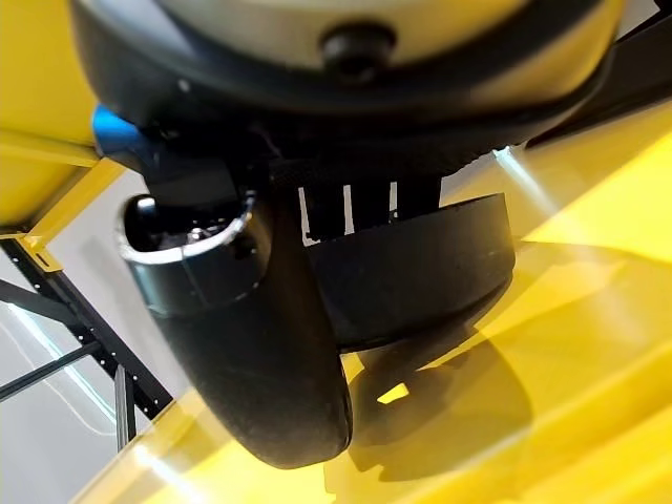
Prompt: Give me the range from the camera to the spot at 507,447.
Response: 2.6 inches

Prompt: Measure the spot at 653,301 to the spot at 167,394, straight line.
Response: 29.3 inches

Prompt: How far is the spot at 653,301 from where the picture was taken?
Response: 2.8 inches

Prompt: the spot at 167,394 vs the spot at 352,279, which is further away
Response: the spot at 167,394

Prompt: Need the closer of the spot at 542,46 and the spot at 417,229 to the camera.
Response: the spot at 542,46

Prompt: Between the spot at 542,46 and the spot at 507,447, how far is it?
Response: 2.8 inches

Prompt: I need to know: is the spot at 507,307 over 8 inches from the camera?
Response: no

